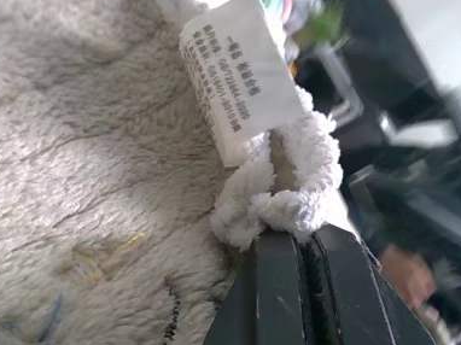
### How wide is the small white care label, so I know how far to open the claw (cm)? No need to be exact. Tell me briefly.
The width across the small white care label works out to 2 centimetres.

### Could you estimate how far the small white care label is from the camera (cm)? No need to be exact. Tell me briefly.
The small white care label sits 10 centimetres from the camera.

